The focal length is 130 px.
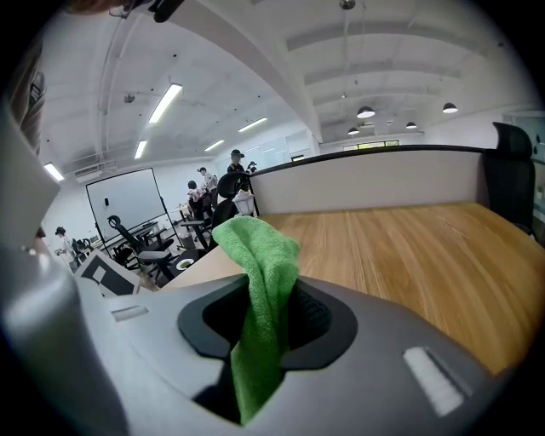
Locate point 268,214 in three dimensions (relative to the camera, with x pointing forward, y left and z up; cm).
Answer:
(75.3, 2.1, -0.4)

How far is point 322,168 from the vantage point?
0.540 metres

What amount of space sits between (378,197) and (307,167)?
0.347 meters

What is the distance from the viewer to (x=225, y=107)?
351.2 centimetres

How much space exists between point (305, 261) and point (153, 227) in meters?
2.686

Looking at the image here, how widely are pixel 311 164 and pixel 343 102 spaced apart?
5569mm

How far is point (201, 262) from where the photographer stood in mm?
403

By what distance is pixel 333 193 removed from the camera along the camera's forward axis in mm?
556

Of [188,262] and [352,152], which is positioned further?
[188,262]

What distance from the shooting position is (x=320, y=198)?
1.937 feet

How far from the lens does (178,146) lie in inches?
179.17

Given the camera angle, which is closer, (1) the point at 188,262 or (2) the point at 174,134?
(1) the point at 188,262

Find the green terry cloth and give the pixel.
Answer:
(266,273)

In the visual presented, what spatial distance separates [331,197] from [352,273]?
0.404 meters

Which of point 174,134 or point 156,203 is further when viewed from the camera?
point 174,134

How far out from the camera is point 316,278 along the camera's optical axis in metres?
0.250

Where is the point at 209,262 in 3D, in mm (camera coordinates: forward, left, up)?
(397, 212, -168)

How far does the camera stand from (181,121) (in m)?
3.293
